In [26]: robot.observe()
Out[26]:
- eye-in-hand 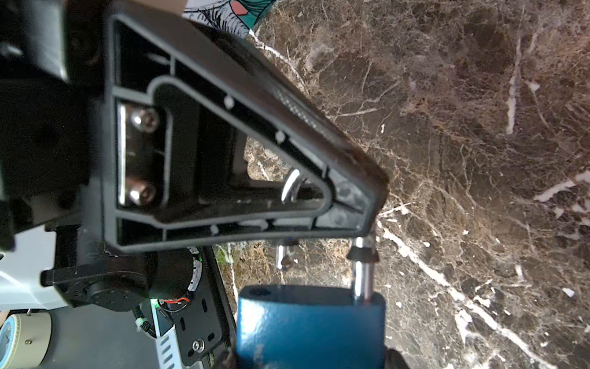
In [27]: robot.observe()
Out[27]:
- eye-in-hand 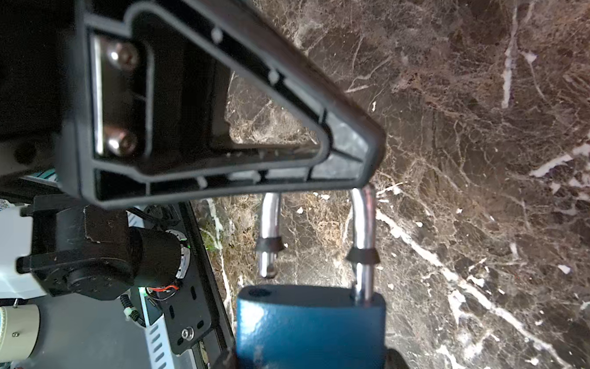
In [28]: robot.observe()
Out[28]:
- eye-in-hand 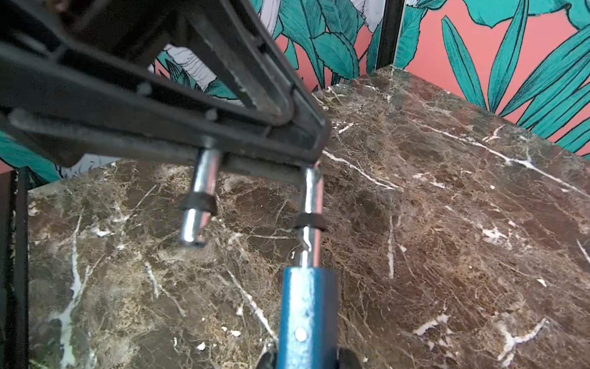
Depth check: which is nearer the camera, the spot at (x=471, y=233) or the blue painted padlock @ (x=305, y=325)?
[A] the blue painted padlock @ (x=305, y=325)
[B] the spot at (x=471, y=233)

A

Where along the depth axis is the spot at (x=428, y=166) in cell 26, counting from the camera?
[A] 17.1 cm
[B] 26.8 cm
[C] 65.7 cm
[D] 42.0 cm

B

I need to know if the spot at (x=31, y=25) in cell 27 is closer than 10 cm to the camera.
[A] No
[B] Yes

B

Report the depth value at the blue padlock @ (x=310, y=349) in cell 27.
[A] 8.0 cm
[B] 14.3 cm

A

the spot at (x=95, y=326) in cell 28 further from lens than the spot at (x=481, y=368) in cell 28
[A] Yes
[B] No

A

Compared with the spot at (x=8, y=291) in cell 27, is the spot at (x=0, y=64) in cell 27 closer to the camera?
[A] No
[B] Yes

B

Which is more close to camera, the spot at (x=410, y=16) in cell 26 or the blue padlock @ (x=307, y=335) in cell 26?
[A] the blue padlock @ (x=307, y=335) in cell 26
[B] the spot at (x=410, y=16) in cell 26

A

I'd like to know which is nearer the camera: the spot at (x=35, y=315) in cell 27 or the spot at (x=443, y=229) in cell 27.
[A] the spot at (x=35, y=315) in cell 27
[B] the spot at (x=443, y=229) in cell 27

B

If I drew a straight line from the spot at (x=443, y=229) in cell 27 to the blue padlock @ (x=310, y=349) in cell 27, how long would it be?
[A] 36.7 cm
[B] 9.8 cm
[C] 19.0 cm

C

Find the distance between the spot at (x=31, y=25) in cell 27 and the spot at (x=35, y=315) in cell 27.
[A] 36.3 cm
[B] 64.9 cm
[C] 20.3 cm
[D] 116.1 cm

B

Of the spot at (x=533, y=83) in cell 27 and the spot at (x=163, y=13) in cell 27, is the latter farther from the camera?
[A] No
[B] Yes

A

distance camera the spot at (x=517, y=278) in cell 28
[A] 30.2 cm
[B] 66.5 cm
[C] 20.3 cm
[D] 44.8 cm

A

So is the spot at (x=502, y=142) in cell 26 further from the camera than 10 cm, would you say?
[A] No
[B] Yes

B

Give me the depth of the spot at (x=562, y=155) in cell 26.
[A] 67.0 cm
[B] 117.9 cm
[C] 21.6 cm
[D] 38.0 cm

C

